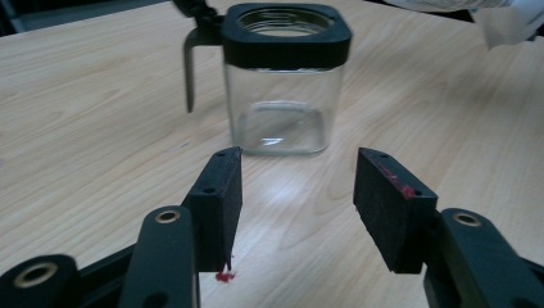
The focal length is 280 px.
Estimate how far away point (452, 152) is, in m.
0.205
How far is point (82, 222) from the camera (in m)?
0.157
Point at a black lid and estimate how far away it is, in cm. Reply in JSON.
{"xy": [316, 49], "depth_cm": 14.4}
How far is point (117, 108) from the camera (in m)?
0.242
